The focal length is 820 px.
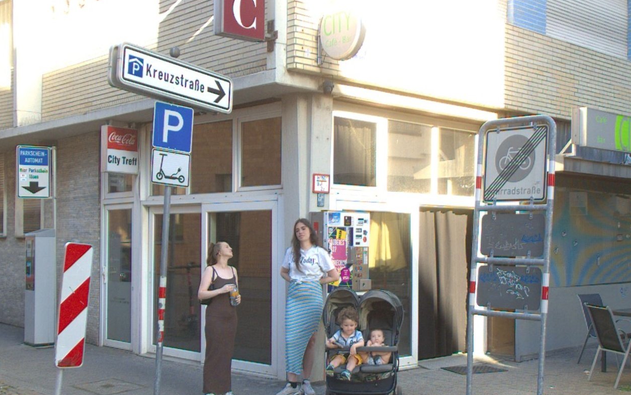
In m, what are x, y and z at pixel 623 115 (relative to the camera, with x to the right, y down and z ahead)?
(4.33, -1.10, 11.50)

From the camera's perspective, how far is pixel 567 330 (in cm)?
1182

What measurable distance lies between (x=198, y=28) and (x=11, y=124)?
5.79 metres

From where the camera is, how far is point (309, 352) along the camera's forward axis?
8.34 meters

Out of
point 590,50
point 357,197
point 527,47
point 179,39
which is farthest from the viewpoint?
point 590,50

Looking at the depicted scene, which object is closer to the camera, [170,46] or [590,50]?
[170,46]

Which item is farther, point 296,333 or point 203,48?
point 203,48

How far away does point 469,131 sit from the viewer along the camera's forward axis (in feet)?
36.7

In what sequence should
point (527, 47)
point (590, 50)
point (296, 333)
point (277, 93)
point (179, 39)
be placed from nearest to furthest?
point (296, 333)
point (277, 93)
point (179, 39)
point (527, 47)
point (590, 50)

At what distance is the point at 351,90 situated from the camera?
9.10m

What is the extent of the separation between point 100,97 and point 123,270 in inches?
107

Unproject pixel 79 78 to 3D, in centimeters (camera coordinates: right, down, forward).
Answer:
(-357, -172, 1243)

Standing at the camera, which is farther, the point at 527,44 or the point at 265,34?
the point at 527,44

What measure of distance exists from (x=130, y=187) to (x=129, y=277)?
1.96 metres

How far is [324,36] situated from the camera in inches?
340

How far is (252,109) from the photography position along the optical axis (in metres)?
9.81

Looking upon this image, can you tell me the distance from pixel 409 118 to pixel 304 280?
2.97m

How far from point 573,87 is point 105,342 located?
7733 millimetres

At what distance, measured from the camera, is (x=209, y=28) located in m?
10.0

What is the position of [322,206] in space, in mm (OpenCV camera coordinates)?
(77, 99, 9055)

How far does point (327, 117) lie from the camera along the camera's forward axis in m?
9.04

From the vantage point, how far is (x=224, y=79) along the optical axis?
9.67 m

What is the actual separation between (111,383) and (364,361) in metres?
3.42
